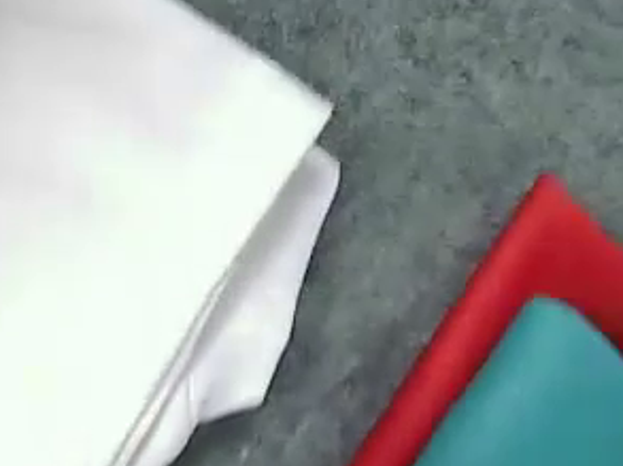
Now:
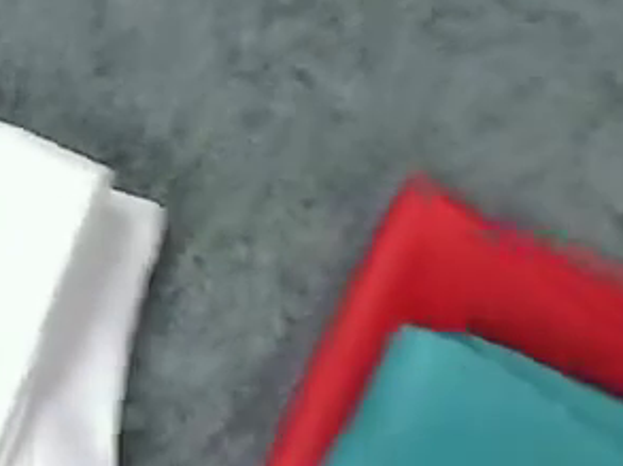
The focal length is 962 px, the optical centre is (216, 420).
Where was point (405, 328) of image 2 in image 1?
[539, 301]
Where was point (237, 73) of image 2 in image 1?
[410, 57]
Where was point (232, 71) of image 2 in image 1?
[407, 55]
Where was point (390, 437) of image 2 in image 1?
[517, 395]
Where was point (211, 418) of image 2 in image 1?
[333, 368]
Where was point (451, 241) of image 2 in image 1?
[577, 235]
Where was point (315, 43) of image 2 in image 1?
[481, 46]
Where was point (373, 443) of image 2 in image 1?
[500, 399]
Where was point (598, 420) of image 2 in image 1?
out of view
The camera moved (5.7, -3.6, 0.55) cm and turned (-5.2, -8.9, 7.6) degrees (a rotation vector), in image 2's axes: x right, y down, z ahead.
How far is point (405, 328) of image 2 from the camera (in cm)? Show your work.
Same point in image 1: (539, 301)
Lens distortion: small
Without the rotation = (539, 301) rotated by (5.2, 8.9, -7.6) degrees = (697, 144)
Disparity in x = 697 − 405 = 292 px
Pixels from centre = 697 − 216 = 481 px
Depth = (focal length × move right − pixels from centre × move ahead) ÷ disparity = (962 × 5.7 − 481 × 0.55) ÷ 292 = (5483.4 − 264.55) ÷ 292 = 5218.85 ÷ 292 = 17.9 cm
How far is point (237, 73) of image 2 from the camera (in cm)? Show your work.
Same point in image 1: (410, 57)
Lens distortion: small
Without the rotation = (410, 57) rotated by (5.2, 8.9, -7.6) degrees = (522, -100)
Disparity in x = 522 − 237 = 285 px
Pixels from centre = 522 − 216 = 306 px
Depth = (focal length × move right − pixels from centre × move ahead) ÷ disparity = (962 × 5.7 − 306 × 0.55) ÷ 285 = (5483.4 − 168.3) ÷ 285 = 5315.1 ÷ 285 = 18.6 cm
